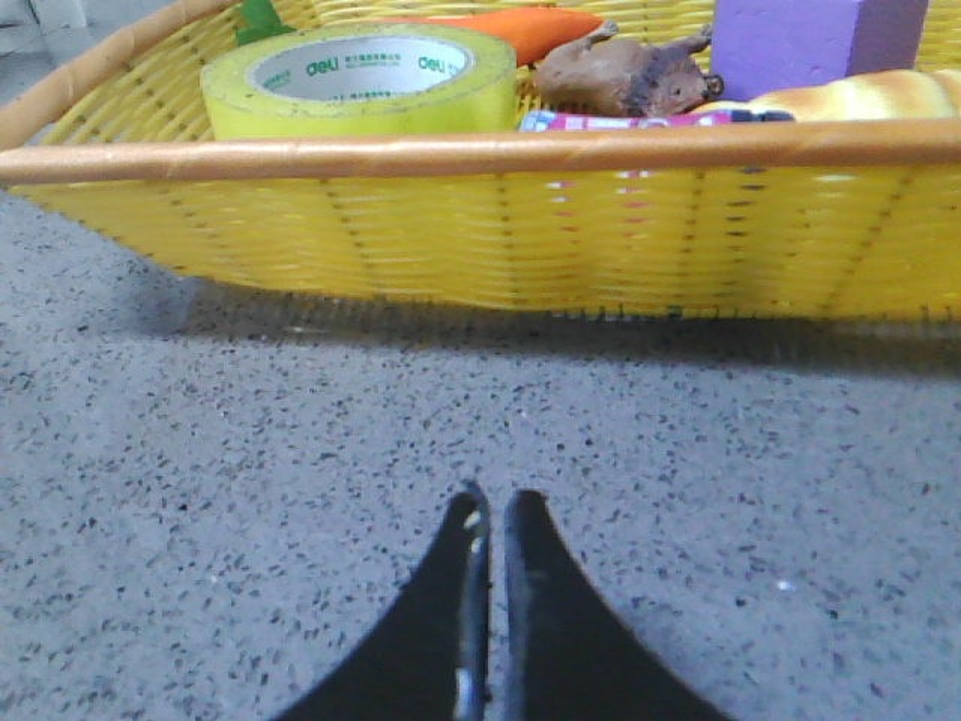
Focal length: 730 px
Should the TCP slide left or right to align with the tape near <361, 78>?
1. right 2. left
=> 2
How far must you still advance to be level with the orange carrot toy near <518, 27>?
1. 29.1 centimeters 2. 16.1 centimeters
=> 1
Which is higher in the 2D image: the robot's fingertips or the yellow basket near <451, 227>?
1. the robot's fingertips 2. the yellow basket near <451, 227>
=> 2
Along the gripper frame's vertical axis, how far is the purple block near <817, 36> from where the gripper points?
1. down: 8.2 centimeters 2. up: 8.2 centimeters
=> 2
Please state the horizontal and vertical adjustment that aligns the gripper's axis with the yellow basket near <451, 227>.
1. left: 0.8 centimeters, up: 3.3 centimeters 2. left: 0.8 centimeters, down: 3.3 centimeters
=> 1
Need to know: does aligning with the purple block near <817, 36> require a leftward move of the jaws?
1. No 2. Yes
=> 1
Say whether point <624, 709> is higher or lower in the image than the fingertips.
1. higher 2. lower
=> 2
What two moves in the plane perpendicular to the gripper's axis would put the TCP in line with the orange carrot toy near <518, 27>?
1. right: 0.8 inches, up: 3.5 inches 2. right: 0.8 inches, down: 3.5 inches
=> 1
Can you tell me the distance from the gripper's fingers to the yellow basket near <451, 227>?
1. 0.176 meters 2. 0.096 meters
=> 2
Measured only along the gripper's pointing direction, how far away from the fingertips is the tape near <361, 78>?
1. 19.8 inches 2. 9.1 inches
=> 2
